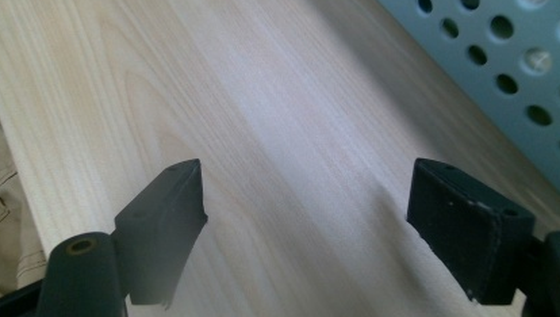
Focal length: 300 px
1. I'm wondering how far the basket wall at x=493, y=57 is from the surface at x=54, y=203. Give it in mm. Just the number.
196
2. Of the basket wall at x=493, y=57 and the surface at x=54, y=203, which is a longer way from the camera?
surface at x=54, y=203
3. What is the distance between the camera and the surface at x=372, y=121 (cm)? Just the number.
13.2
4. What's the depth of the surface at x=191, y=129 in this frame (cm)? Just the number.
14.1
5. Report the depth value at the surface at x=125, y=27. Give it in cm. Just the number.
16.4
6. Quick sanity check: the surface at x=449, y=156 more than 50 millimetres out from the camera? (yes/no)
yes
